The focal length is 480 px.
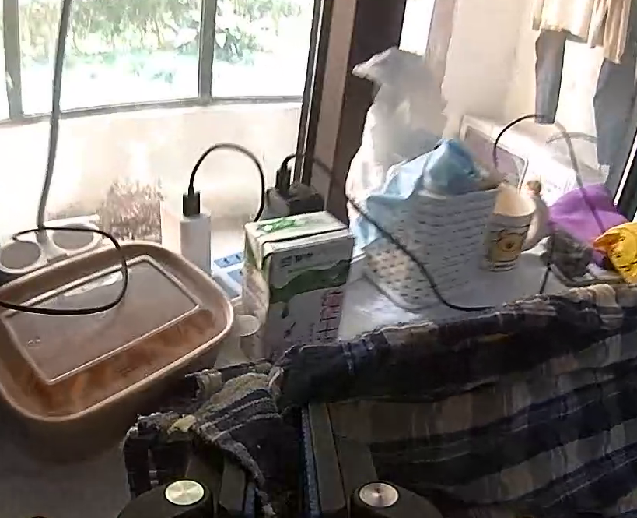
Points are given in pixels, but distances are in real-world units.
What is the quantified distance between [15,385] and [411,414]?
20.6 cm

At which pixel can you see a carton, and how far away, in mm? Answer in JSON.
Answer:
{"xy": [297, 271], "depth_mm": 325}

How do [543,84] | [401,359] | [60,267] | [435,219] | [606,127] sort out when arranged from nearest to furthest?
[401,359] → [60,267] → [435,219] → [606,127] → [543,84]

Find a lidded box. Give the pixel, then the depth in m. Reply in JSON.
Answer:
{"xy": [99, 333], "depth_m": 0.267}

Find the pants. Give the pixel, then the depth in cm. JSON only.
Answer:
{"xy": [519, 388], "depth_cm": 18.0}

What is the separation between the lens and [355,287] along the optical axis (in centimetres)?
46.1

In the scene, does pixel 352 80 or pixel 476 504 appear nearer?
pixel 476 504

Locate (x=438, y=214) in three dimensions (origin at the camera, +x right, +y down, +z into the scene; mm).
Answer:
(104, -39, 405)

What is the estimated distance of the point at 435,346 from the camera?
0.158 meters

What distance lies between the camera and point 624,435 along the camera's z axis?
0.655 feet

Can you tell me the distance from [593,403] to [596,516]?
0.183ft

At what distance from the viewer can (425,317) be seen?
43.3 cm

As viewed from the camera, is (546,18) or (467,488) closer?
(467,488)

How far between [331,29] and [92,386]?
390mm

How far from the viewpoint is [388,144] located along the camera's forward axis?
1.424 feet

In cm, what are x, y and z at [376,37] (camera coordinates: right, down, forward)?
(6.2, -22.6, 45.0)

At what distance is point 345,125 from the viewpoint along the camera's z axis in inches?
18.53

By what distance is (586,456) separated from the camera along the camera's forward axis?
0.190 meters

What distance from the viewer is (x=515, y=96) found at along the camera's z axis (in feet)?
6.679

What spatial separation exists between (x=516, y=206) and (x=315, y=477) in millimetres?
474
